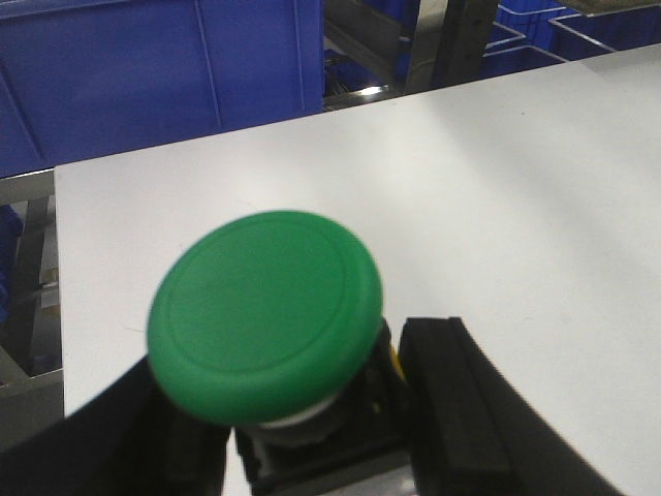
the green button seen at (264, 310) measured width:
4 centimetres
the green button seen at (264, 310) z distance from camera:
8 centimetres
